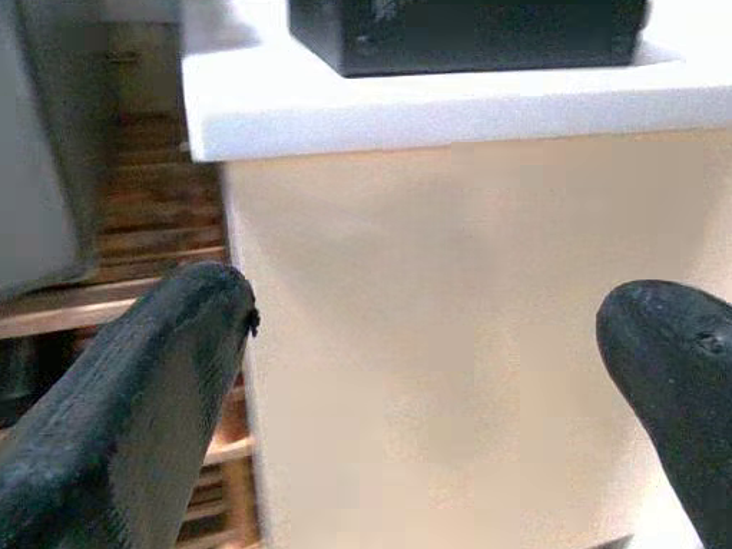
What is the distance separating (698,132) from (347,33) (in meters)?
0.300

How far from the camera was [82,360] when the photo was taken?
7.0 cm

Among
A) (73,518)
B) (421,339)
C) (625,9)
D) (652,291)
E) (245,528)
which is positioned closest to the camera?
(73,518)

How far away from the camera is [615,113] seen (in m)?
0.424

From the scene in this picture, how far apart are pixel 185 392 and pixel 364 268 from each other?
0.376 m

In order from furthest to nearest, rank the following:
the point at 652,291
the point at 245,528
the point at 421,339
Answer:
the point at 245,528
the point at 421,339
the point at 652,291

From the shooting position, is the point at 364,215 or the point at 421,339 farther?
the point at 421,339

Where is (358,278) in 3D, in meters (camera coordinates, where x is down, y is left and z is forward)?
(0.003, 0.005, 0.457)

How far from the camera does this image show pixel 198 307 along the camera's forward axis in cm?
8.3

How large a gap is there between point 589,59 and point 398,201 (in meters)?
0.186

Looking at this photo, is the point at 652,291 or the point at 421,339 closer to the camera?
the point at 652,291

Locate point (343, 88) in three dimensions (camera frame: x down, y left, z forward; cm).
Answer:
(-12.4, 1.5, 38.0)

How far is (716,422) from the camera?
7.3 centimetres

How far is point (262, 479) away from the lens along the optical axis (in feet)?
1.880

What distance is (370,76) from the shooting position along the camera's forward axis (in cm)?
39.8

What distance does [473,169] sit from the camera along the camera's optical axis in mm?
426

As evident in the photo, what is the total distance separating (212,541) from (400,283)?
406 millimetres

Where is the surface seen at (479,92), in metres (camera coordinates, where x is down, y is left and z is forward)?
(-0.124, -0.077, 0.385)

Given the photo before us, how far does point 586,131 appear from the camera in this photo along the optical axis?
0.429 metres

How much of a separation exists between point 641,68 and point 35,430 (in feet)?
1.616

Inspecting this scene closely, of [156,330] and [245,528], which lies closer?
[156,330]

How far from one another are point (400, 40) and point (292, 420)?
33.8cm

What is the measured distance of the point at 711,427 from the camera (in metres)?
0.074
